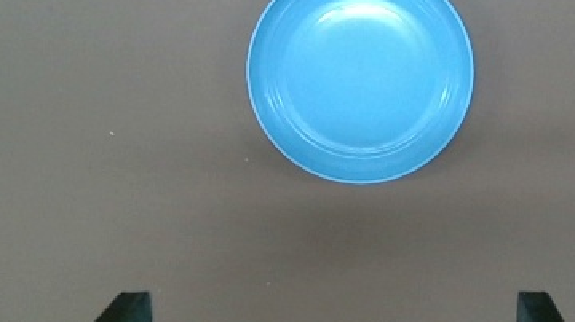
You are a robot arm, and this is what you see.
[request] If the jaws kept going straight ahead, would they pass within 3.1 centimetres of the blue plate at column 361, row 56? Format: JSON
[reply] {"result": false}
